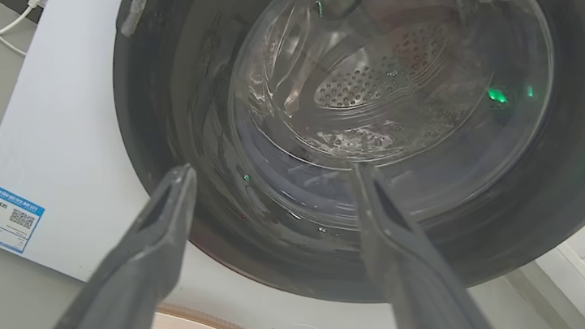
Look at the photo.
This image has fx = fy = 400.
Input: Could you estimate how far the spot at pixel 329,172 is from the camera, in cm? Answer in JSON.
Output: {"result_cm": 47.8}
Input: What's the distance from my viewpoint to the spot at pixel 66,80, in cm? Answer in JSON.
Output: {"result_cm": 37.1}
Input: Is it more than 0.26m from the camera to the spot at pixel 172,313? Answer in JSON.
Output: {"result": true}
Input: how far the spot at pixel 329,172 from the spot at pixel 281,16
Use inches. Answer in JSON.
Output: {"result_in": 7.7}
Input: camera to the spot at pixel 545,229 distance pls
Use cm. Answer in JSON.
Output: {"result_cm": 43.1}
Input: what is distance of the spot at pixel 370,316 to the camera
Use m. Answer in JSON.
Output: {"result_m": 0.611}
